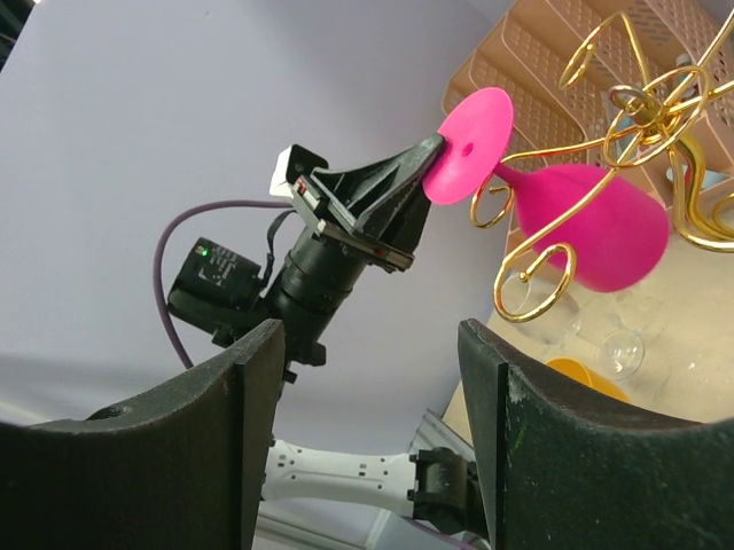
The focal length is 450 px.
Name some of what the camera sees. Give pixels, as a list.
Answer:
- pink glass (602, 229)

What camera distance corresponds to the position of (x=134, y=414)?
7.4 centimetres

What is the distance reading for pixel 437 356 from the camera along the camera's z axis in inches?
35.36

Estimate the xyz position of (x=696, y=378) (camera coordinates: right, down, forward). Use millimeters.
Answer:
(338, 103, 467)

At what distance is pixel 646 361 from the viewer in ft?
1.73

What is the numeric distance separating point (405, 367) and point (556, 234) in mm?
629

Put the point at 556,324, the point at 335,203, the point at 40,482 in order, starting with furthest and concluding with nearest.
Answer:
1. the point at 556,324
2. the point at 335,203
3. the point at 40,482

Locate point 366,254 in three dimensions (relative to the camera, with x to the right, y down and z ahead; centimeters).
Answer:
(-0.6, -1.8, 31.0)

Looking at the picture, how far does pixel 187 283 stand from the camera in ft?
1.07

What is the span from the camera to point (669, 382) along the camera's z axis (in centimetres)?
49.1

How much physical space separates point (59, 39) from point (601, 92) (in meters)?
0.89

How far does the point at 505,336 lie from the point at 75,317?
744 mm

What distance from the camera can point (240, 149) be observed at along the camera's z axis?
2.594 ft

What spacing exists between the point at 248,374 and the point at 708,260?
0.58 metres

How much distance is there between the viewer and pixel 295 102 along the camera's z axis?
802 millimetres

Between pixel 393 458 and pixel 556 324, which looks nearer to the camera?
pixel 556 324

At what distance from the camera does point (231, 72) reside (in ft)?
2.54

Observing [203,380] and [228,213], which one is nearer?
[203,380]
